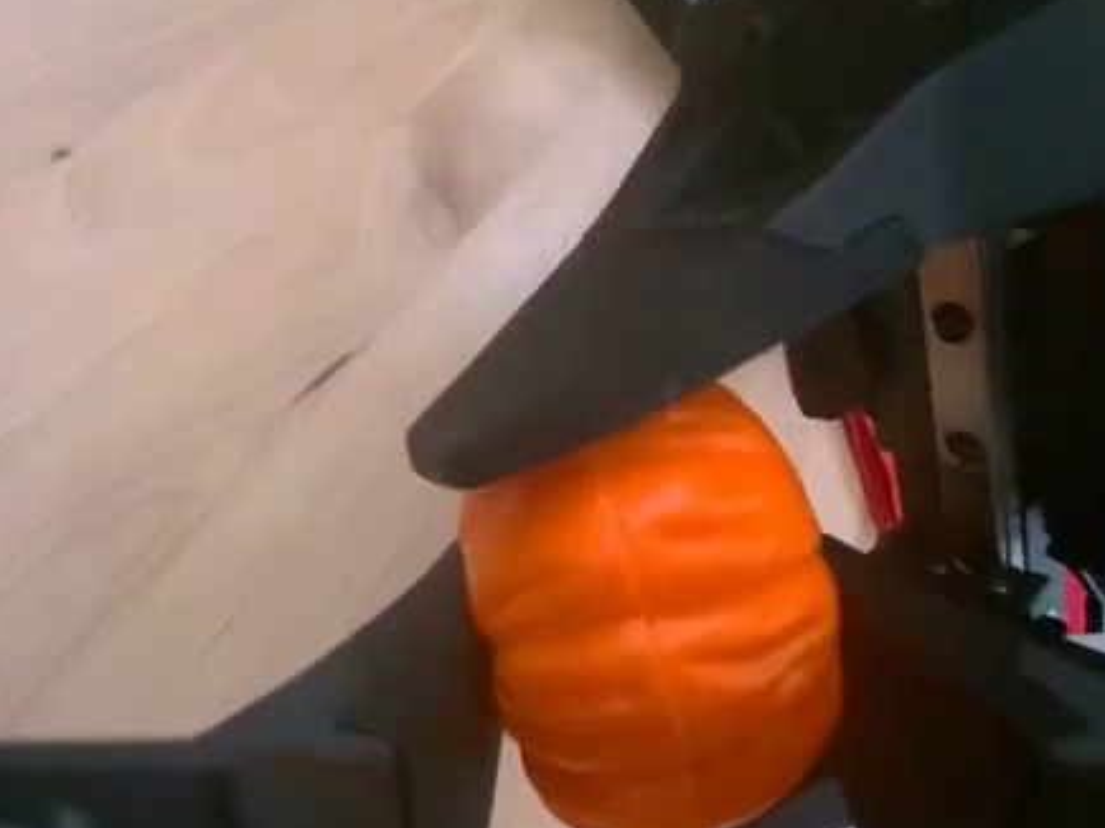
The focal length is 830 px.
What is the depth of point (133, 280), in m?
0.22
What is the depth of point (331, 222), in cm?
26.3
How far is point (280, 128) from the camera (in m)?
0.26
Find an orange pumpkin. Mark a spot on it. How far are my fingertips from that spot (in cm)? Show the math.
Where the fingertips would meet: at (639, 581), depth ≈ 10.9 cm
Orange pumpkin: at (651, 590), depth ≈ 7.8 cm
Forward = object depth - fingertip depth = 7.8 - 10.9 = -3.1 cm
Right of the fingertips ≈ -0.2 cm
Down from the fingertips ≈ -0.4 cm
Distance = √(forward² + right² + down²) = √((-3.1)² + (-0.2)² + (-0.4)²) = 3.1 cm
